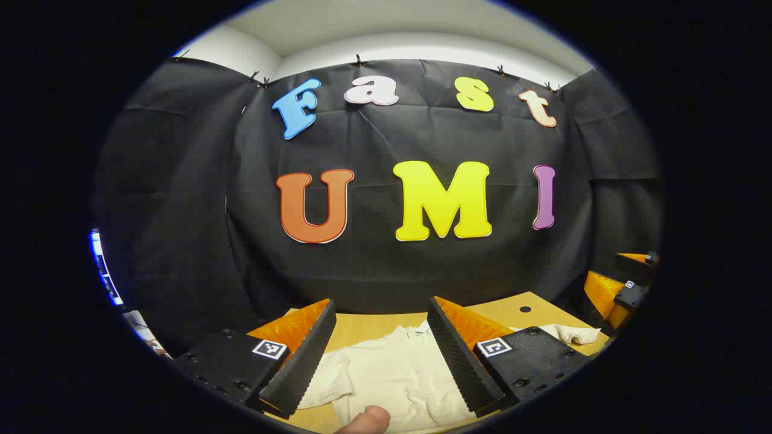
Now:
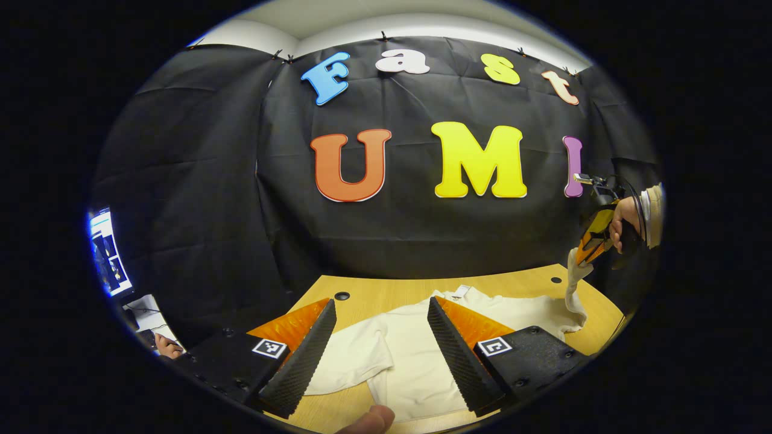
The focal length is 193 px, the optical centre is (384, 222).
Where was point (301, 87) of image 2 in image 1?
[271, 117]
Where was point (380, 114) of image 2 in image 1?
[344, 152]
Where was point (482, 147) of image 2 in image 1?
[445, 187]
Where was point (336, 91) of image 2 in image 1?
[303, 125]
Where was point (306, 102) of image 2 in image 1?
[275, 134]
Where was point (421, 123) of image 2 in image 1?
[384, 162]
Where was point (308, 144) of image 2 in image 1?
[274, 182]
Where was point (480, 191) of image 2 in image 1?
[442, 234]
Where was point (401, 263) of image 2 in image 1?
[363, 301]
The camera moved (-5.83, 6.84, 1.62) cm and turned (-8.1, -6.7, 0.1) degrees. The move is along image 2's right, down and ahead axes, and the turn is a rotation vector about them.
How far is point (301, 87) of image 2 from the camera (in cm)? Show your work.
Match in image 1: (271, 117)
Lens distortion: too large to triangulate
Depth by eye ≈ 60.6 cm
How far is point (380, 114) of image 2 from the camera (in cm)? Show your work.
Match in image 1: (344, 152)
Lens distortion: too large to triangulate
Depth by eye ≈ 61.1 cm
